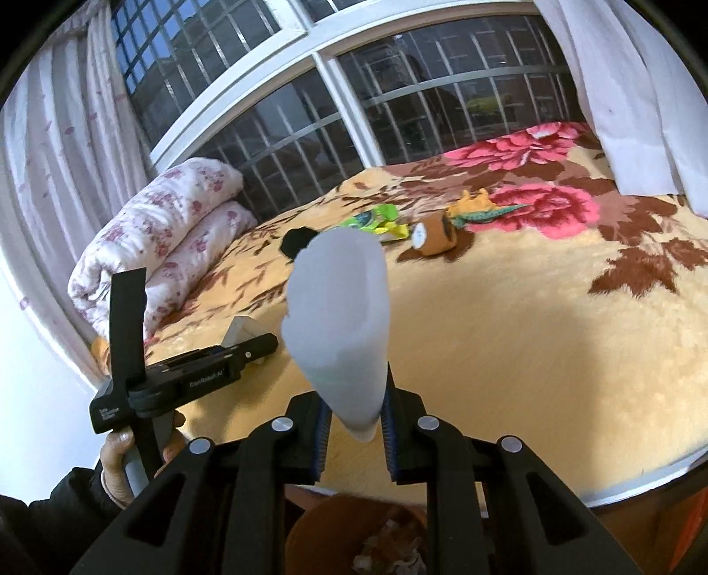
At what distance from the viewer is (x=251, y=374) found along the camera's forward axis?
237mm

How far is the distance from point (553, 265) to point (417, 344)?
0.522ft

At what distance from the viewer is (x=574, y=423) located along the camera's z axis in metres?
0.10

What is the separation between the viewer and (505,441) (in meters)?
0.07

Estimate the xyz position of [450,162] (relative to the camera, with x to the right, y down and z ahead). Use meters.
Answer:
(0.226, -0.348, 0.564)

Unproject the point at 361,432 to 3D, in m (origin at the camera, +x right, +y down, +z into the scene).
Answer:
(0.002, 0.053, 0.107)

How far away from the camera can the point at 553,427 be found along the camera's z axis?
10.3 cm

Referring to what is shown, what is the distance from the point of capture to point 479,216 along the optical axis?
312 millimetres

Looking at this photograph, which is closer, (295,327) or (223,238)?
(295,327)

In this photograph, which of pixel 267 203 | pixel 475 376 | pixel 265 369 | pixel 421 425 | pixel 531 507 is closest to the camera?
pixel 531 507

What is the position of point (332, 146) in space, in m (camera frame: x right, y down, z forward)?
(-0.082, -0.524, 0.776)

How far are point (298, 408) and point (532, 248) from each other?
28.5 centimetres

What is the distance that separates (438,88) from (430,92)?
2.8 cm

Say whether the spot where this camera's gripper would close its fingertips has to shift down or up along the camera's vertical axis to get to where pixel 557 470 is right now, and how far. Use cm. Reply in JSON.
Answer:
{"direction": "down", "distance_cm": 4.4}

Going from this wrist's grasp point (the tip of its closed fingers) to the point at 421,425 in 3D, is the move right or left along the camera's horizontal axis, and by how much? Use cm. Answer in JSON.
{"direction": "right", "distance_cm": 1.9}

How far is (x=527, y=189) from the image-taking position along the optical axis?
0.34 m

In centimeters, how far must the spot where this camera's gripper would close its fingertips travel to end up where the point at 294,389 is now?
8.8

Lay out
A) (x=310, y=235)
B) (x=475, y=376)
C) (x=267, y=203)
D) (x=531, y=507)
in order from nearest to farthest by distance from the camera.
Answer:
(x=531, y=507) < (x=475, y=376) < (x=310, y=235) < (x=267, y=203)

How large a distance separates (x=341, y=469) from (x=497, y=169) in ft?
1.81

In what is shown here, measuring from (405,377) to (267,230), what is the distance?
0.65 meters

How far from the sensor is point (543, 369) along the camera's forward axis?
0.13 metres

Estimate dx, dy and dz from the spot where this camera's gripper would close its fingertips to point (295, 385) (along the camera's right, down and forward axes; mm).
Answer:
(-49, 25, 72)

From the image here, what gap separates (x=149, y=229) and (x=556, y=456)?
0.76 m

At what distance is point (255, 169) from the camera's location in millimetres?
900

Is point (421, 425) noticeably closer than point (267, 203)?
Yes

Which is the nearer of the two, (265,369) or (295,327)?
(295,327)

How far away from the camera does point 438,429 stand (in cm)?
7.4
